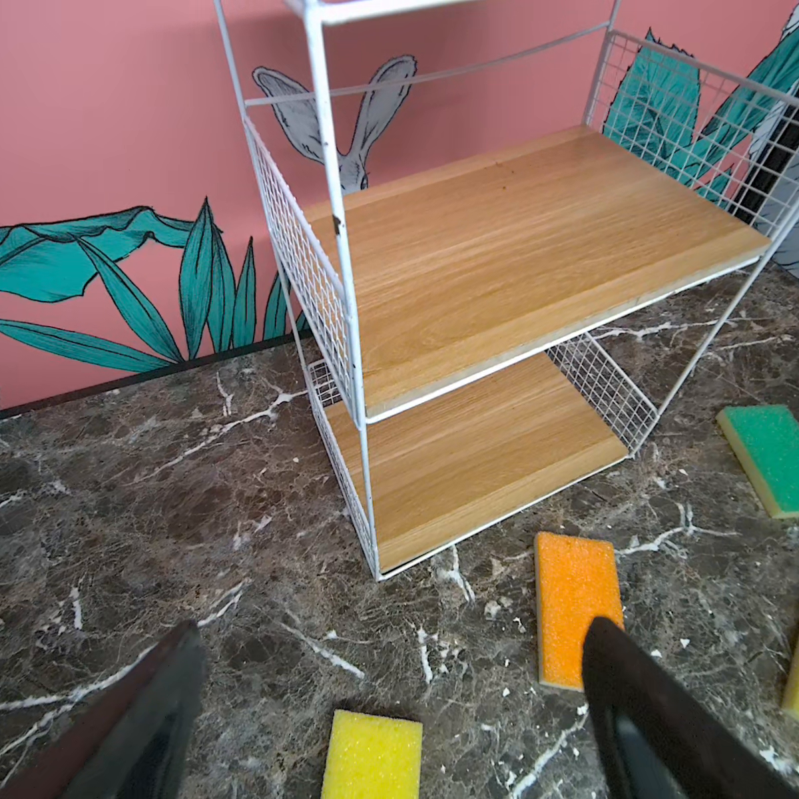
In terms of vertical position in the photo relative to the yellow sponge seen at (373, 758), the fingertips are further up.
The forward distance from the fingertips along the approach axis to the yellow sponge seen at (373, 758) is 0.12m.
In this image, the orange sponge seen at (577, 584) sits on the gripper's right.
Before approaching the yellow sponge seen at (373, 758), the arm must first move 0.01m to the left and 0.29m down.
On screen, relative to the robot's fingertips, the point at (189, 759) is lower.
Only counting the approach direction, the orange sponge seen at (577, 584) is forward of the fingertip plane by 0.22m.
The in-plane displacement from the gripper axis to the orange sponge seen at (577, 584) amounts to 0.17m to the right and 0.24m down.
